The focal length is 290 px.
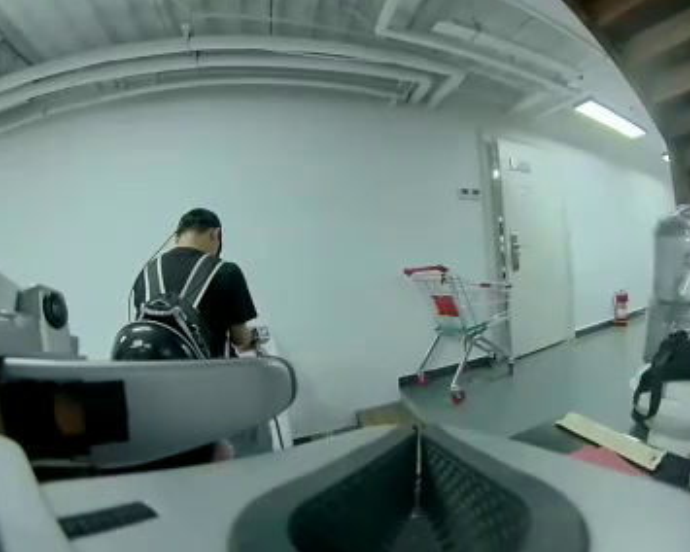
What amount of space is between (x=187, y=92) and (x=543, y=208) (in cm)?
307.3

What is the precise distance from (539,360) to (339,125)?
2.487 meters

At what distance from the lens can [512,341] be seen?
7.264 feet

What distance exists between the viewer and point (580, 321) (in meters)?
2.429

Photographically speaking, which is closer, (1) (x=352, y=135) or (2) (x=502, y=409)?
(2) (x=502, y=409)

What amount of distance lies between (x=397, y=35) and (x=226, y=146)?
126.7 centimetres

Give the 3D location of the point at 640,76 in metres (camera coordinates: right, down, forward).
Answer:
(1.536, -1.159, 0.911)

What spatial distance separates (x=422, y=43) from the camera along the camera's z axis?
1464mm

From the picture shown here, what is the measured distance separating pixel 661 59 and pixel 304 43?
195.5 centimetres

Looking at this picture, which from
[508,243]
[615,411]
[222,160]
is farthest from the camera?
[508,243]

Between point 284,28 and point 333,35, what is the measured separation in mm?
329

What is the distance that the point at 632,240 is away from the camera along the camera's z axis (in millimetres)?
2636

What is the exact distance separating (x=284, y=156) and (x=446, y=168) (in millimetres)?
1224

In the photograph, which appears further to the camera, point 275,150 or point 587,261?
point 587,261

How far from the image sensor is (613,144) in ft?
8.569

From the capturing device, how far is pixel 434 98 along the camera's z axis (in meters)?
2.031

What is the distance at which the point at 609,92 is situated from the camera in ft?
5.889

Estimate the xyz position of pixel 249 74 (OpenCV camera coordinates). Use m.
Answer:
(-0.684, -1.307, 1.769)

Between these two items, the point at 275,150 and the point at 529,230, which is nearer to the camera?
the point at 275,150

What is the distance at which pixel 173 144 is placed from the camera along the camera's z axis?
1833 mm

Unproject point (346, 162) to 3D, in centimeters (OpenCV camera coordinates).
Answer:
(-0.7, -80.3, 204.0)

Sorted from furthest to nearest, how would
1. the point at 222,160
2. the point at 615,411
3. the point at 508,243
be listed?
the point at 508,243 → the point at 222,160 → the point at 615,411

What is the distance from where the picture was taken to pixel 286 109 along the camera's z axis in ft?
6.434
